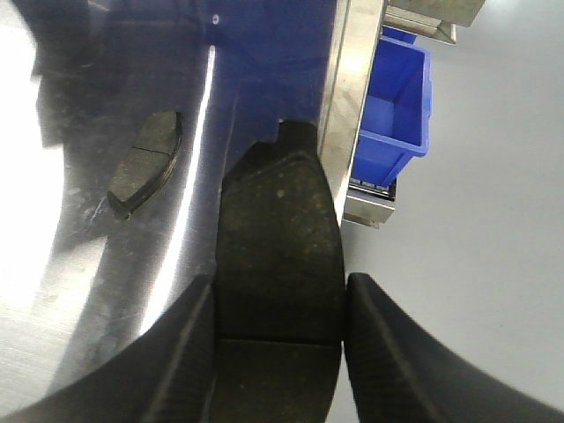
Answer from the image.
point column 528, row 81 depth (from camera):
209.8 cm
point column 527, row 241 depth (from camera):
136.0 cm
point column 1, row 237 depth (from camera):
32.6 cm
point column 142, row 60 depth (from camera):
44.8 cm
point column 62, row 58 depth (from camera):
43.9 cm
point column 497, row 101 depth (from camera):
195.8 cm
